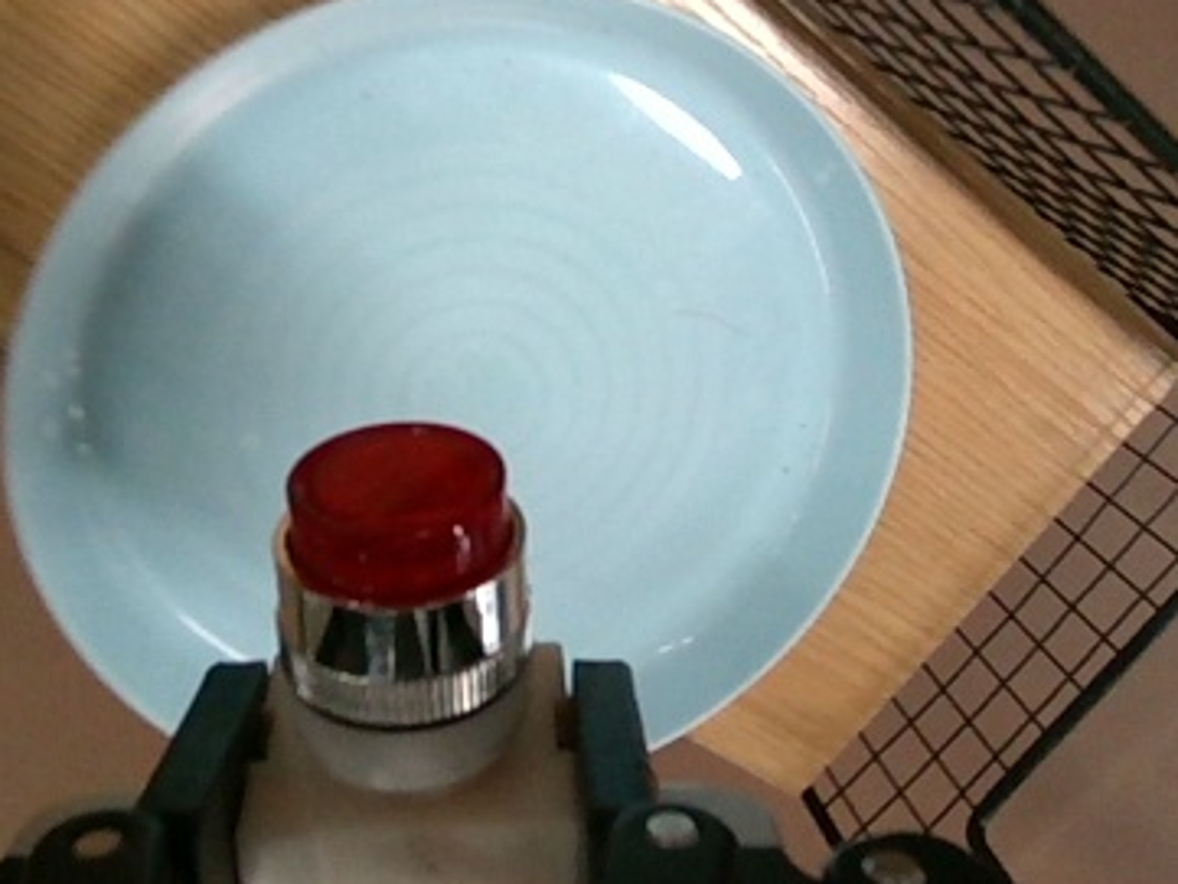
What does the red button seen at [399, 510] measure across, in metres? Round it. 0.02 m
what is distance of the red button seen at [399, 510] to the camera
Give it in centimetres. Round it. 13 cm
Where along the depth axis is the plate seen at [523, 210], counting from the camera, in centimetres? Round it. 26 cm
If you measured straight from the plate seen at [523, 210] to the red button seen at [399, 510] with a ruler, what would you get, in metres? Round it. 0.14 m
